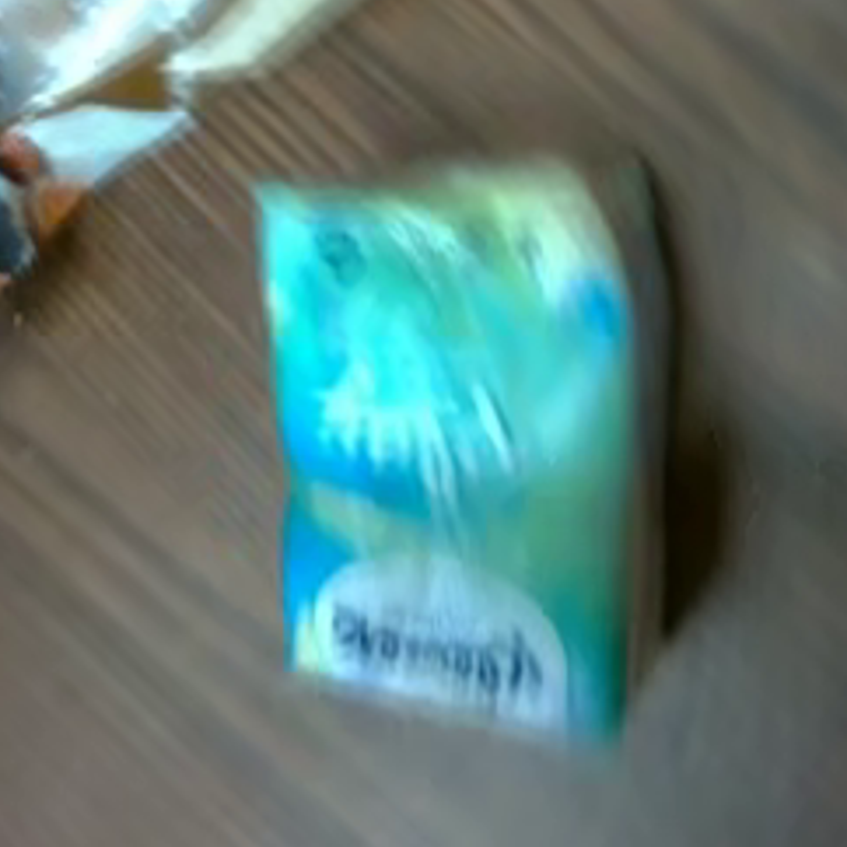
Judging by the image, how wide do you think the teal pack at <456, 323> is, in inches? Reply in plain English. Side to side, the width of the teal pack at <456, 323> is about 1.9in.
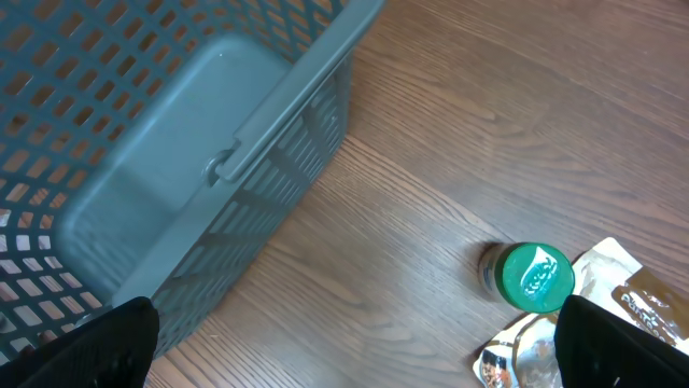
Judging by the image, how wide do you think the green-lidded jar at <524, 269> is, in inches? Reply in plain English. Side to side, the width of the green-lidded jar at <524, 269> is about 2.4in.
